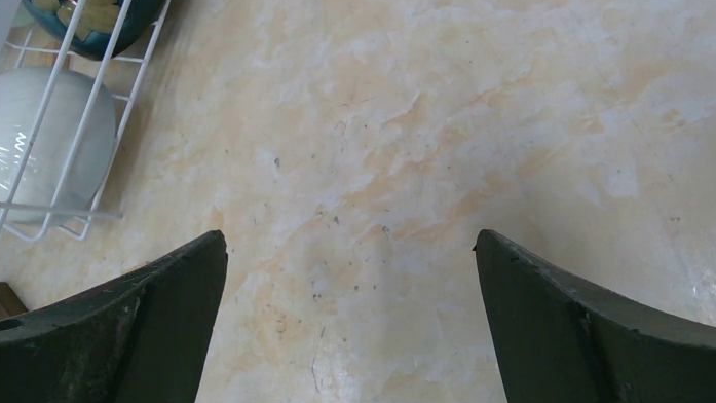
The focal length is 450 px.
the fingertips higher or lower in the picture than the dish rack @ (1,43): Lower.
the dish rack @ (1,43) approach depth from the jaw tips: 121 millimetres.
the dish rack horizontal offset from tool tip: 184 millimetres left.
